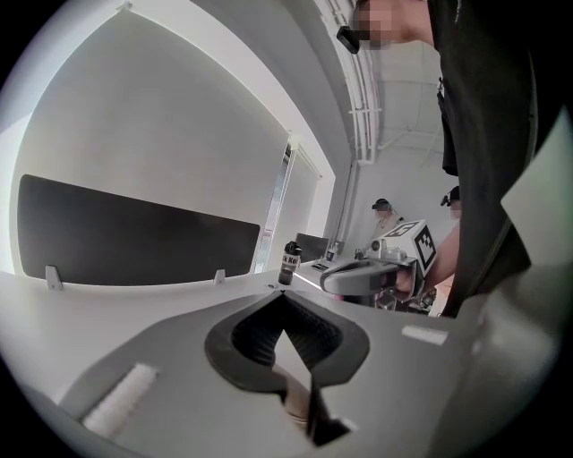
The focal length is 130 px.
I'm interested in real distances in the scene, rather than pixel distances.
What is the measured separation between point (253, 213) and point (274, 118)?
2.211 ft

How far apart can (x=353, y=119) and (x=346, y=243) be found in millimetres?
2346

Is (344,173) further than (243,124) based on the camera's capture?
Yes

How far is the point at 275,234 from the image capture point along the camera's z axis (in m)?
1.124

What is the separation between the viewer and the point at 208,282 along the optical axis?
1.452 feet

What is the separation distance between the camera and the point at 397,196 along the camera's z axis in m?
2.353

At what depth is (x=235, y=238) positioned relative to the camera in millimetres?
500

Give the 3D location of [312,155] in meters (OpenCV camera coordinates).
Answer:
(0.270, -0.701, 1.223)

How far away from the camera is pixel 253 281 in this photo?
0.589m

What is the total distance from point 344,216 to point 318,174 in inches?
54.58

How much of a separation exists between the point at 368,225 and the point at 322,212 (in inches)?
62.82

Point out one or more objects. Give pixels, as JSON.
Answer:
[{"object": "case", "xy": [292, 397]}]

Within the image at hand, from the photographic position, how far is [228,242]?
476mm

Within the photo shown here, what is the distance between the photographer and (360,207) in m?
2.704

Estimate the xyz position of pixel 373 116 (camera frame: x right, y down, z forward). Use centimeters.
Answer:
(125.7, -155.1, 138.1)

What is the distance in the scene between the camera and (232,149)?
601mm

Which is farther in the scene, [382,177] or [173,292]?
[382,177]

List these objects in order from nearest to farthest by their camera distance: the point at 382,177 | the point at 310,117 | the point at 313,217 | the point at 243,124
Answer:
the point at 243,124, the point at 310,117, the point at 313,217, the point at 382,177
